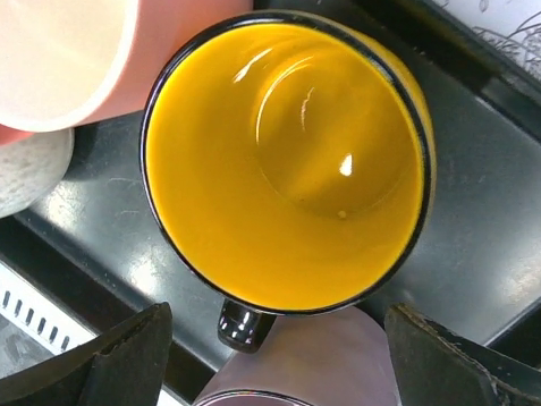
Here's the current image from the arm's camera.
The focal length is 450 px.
Operator: Would the yellow cup at (288, 157) have a bigger row number than the pink cup at (43, 55) in an image array where row 0 is the top? Format: JSON
Robot: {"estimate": "yes"}
Operator: Suppose the camera faces due south. Is the yellow cup at (288, 157) on the east or west side of the pink cup at (43, 55)? Format: JSON
Robot: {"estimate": "west"}
Operator: If the pink cup at (43, 55) were pushed sideways toward the image's middle, would it go right or left? Format: JSON
Robot: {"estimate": "right"}
Operator: Were the photo printed and hung upside down on a wall, which of the pink cup at (43, 55) or the yellow cup at (288, 157) would be seen nearer the ceiling? Format: JSON
Robot: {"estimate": "the yellow cup"}
